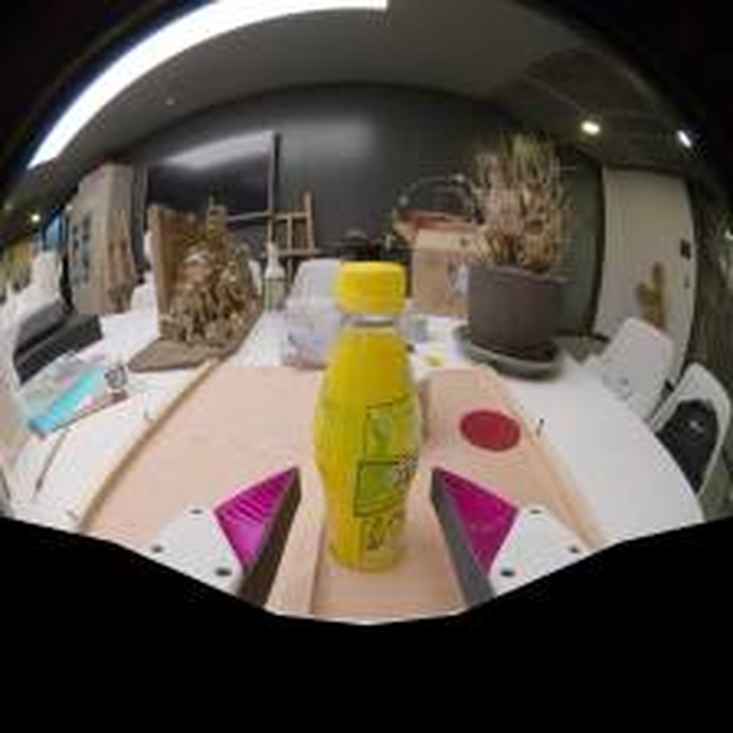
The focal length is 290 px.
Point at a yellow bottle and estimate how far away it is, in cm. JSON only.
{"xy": [368, 417], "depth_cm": 12.8}
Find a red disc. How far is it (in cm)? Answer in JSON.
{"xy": [482, 430], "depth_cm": 36.4}
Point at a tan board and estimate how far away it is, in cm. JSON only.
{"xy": [243, 427], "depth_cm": 36.8}
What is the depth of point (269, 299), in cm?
84.4
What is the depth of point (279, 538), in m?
0.107
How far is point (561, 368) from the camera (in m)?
0.558
